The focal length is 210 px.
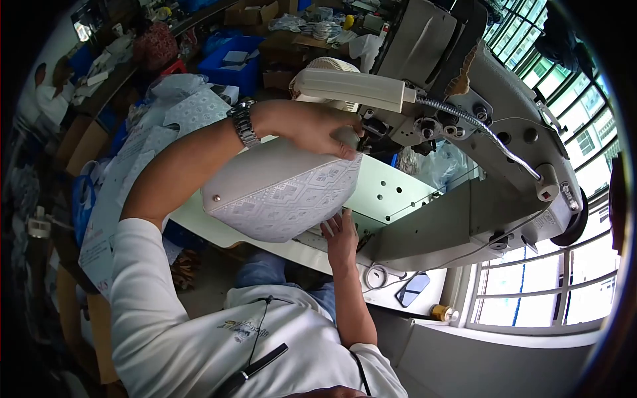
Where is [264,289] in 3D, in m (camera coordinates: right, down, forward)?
(-0.153, 0.260, 0.577)

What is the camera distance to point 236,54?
1.591 metres

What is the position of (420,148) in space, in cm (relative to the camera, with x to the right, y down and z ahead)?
(16.3, -8.6, 27.5)

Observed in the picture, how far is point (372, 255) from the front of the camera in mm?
719

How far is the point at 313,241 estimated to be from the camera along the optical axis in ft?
2.296

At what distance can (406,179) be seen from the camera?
2.780 feet

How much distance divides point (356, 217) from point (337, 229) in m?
0.229

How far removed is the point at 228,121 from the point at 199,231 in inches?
43.84

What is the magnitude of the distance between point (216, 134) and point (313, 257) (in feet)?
1.844

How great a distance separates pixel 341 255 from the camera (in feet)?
1.498

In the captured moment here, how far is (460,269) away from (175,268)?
1574mm

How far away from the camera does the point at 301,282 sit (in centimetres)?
121.4

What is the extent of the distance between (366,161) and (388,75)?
0.711 metres

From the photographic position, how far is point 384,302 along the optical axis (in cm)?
66.6

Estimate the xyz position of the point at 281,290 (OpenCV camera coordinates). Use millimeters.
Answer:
(-101, 264, 587)

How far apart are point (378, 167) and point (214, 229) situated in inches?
38.64

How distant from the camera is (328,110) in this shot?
0.808 ft

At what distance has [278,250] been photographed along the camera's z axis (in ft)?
2.251
